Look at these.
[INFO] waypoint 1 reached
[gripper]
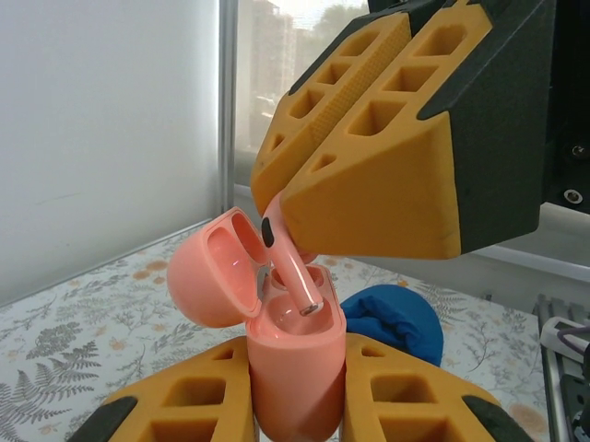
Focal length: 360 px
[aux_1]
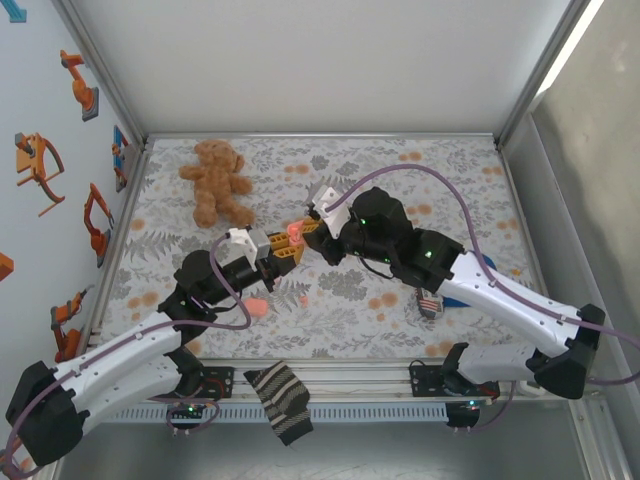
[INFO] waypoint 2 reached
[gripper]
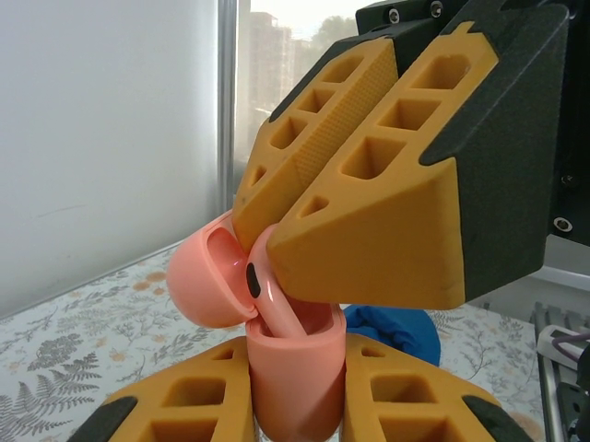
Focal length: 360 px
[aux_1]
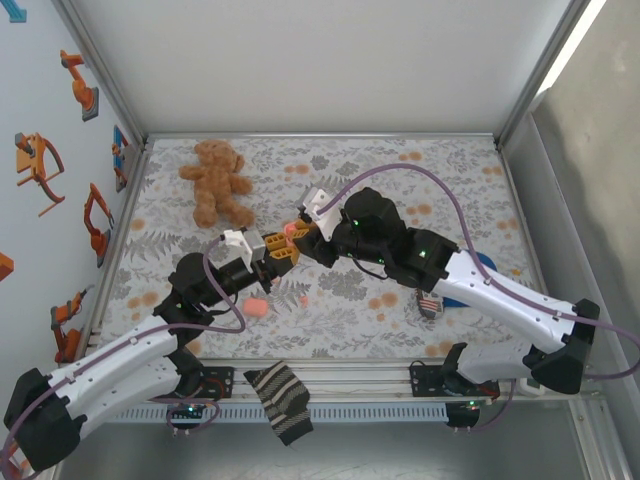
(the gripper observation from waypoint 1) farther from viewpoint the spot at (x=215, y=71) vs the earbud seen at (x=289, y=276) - The spot at (x=215, y=71).
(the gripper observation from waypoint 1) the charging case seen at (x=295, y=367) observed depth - 69 mm.
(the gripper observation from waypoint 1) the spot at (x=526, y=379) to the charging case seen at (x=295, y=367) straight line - 541 mm.
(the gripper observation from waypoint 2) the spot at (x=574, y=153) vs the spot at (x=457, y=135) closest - The spot at (x=457, y=135).
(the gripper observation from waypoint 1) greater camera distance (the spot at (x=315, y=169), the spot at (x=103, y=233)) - The spot at (x=103, y=233).
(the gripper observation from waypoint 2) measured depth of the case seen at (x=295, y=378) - 70 mm.
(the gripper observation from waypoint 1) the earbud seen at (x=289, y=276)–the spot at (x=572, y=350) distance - 615 mm.
